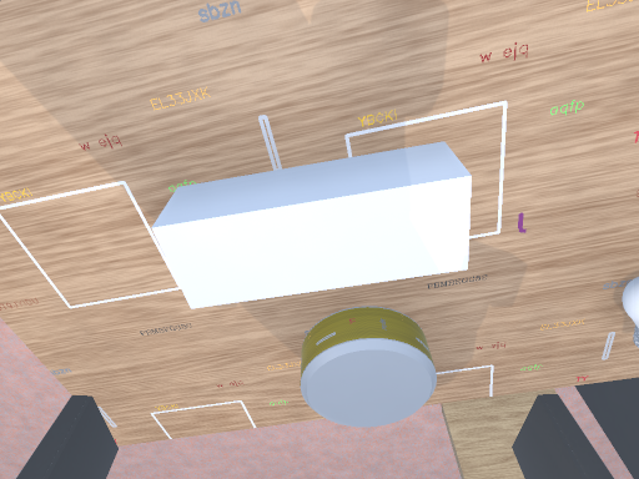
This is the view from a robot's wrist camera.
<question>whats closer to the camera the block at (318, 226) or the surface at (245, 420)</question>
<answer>The block at (318, 226)</answer>
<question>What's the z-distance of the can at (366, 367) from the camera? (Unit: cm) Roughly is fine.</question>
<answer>23 cm</answer>
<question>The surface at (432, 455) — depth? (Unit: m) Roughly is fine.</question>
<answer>1.88 m</answer>
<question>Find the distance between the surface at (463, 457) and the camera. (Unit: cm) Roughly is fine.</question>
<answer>143 cm</answer>
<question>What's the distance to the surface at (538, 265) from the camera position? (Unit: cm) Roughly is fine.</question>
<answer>23 cm</answer>
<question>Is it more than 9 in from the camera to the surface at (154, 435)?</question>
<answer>Yes</answer>
